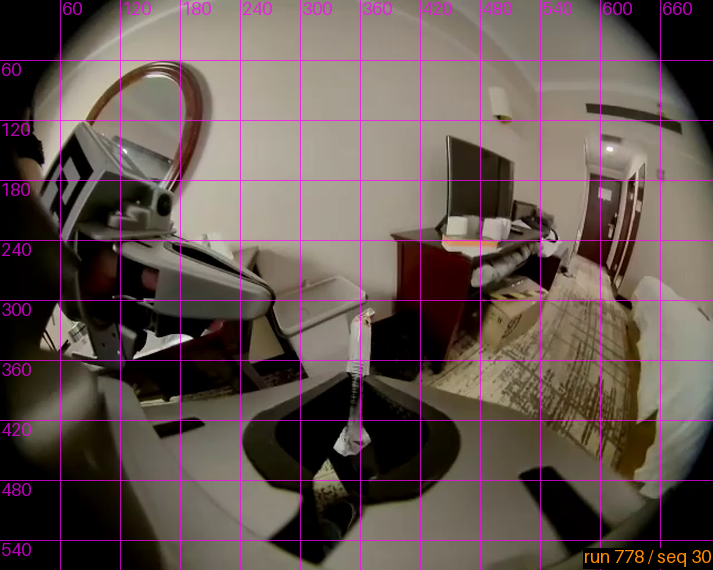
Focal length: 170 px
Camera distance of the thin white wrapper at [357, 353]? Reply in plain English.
The thin white wrapper at [357, 353] sits about 0.112 metres away.

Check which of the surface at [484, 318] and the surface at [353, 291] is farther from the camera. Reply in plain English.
That would be the surface at [484, 318].

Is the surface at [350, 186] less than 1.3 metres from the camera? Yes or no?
yes

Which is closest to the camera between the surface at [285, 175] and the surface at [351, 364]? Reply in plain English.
I'd say the surface at [351, 364].

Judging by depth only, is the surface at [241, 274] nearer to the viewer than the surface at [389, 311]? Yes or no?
yes

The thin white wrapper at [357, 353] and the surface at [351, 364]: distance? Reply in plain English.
roughly 0.009 metres

